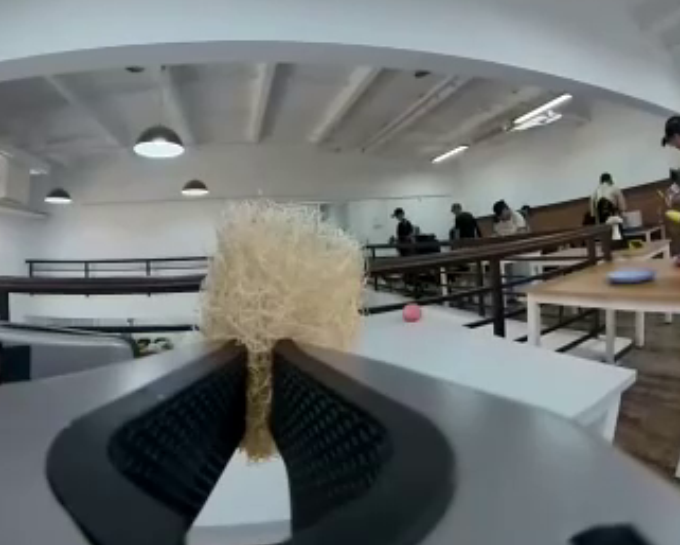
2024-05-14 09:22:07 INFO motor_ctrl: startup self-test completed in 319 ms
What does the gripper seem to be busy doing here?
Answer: It seems to be holding a pale, fibrous bundle, perhaps to pick it up or move it.
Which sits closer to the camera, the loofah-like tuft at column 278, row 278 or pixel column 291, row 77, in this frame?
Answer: For the loofah-like tuft at column 278, row 278 versus pixel column 291, row 77, closer to the camera is the loofah-like tuft at column 278, row 278.
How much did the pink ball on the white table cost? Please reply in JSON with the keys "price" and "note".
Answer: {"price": null, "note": "The photo can't show what the pink ball cost, so I can't tell."}
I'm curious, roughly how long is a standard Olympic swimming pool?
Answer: An Olympic swimming pool is 50 metres long.
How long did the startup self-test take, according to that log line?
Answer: The startup self-test took 319 ms.
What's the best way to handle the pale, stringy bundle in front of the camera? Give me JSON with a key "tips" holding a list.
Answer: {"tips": ["Grip it gently so the fine strands aren't crushed", "Move it slowly so strands don't snag or come loose", "Set it down softly on a clear surface"]}
